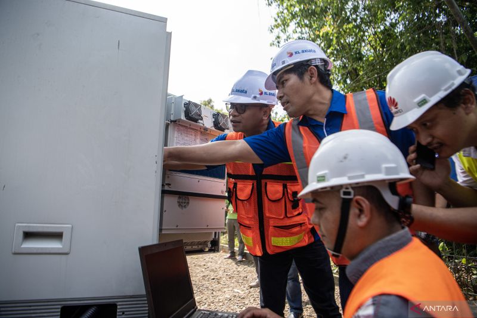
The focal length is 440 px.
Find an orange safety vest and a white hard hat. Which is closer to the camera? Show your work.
Orange safety vest: at (352, 120), depth ≈ 152.2 cm
White hard hat: at (356, 163), depth ≈ 101.0 cm
Compare the depths: 101.0 < 152.2
Answer: white hard hat
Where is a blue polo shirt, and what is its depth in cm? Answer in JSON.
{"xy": [331, 125], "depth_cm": 156.1}
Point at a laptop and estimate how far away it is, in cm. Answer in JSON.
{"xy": [171, 283], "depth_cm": 136.1}
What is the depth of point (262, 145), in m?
1.675
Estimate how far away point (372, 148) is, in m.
1.021
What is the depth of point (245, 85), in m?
2.010
